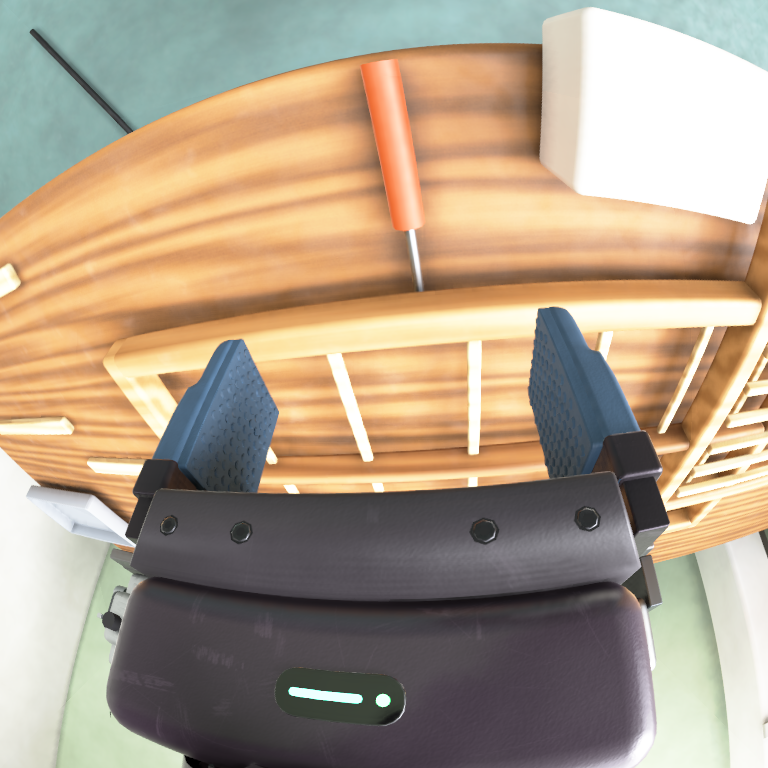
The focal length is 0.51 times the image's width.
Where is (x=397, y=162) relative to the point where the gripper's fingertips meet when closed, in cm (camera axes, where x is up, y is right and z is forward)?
(16.2, 0.8, 13.4)

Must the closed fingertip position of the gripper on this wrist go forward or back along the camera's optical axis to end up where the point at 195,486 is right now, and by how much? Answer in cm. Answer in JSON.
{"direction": "back", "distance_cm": 3.6}

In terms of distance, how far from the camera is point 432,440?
544 millimetres

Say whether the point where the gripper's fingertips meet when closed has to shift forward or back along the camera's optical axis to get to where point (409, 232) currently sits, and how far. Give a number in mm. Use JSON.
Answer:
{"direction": "forward", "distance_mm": 184}

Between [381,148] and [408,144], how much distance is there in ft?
0.068

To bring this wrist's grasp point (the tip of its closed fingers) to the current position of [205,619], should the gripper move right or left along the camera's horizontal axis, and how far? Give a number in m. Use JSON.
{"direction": "left", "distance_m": 0.033}

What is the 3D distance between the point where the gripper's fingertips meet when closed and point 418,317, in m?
0.198

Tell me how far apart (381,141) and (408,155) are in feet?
0.077

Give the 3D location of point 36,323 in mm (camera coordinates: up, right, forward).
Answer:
(90, -515, 416)

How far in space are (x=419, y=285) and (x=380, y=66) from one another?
0.195 meters

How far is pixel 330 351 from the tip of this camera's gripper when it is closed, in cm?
22.5

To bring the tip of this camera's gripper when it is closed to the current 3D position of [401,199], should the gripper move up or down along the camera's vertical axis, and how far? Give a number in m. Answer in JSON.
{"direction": "up", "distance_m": 0.140}

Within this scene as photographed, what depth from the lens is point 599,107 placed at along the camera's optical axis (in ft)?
0.556

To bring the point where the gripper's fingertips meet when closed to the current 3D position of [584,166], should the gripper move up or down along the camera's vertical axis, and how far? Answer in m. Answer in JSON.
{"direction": "up", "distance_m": 0.131}

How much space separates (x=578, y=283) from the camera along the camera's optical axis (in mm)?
321

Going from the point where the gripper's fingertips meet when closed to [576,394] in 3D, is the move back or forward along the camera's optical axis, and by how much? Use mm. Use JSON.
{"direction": "back", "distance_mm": 46}

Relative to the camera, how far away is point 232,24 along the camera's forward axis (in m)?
0.664

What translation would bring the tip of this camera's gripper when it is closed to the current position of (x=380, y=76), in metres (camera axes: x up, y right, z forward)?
(0.210, -0.005, 0.086)

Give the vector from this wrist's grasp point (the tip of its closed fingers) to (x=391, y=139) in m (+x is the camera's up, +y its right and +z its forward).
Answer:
(0.175, 0.003, 0.121)

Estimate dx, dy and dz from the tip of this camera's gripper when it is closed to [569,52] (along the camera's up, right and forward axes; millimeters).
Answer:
(203, 114, 34)
